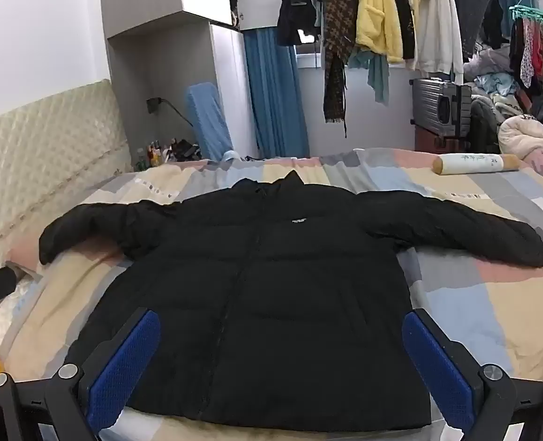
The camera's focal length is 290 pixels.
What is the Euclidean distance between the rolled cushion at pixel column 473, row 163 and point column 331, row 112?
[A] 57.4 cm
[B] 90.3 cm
B
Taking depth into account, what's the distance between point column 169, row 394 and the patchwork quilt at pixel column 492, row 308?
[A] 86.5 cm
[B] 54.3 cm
B
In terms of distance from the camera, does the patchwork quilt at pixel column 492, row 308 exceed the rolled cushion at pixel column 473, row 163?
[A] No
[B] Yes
A
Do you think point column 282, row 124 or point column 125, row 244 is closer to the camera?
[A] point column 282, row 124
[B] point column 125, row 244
B
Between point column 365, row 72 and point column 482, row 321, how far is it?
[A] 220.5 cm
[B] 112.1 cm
A
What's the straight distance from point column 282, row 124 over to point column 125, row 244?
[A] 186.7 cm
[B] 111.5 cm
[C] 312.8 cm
A
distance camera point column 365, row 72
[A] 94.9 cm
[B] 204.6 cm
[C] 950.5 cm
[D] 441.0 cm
B
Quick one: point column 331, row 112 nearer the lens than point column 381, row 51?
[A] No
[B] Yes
A
